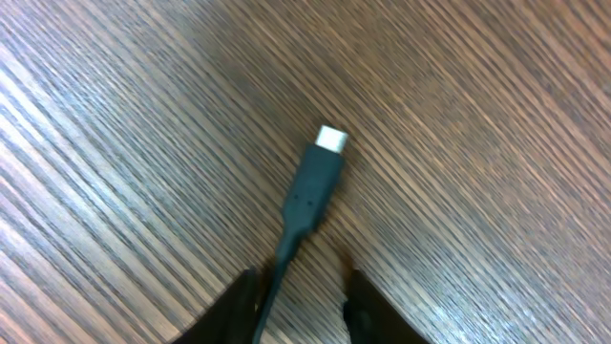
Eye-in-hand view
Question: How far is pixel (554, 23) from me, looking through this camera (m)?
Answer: 0.087 metres

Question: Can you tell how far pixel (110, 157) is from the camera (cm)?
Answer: 9.9 centimetres

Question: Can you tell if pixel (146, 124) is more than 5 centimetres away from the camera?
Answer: yes

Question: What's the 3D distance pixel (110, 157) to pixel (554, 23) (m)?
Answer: 0.139 metres

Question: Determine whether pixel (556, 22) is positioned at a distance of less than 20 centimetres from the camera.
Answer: yes

